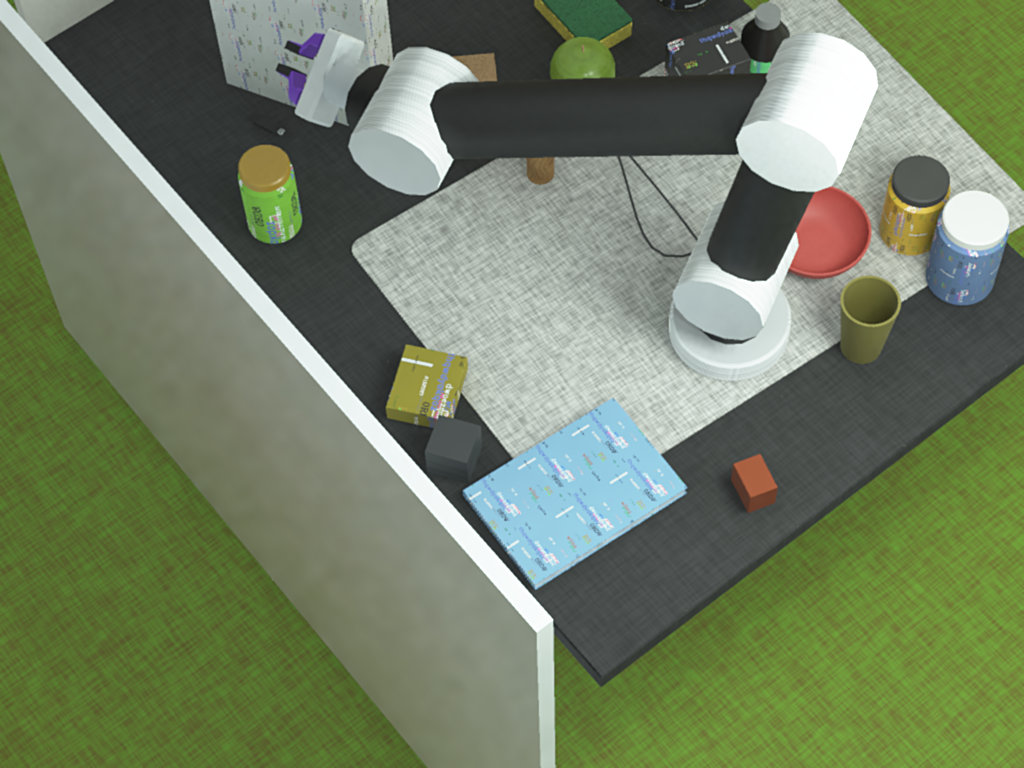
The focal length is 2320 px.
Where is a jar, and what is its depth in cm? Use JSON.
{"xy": [914, 204], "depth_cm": 262.2}
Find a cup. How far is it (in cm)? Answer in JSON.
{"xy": [867, 317], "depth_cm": 264.2}
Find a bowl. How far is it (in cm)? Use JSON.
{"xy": [831, 235], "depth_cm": 272.6}
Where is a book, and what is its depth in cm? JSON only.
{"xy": [574, 492], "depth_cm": 255.5}
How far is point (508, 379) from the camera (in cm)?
264.4
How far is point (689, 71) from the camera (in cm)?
270.7
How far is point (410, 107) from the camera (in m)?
2.381
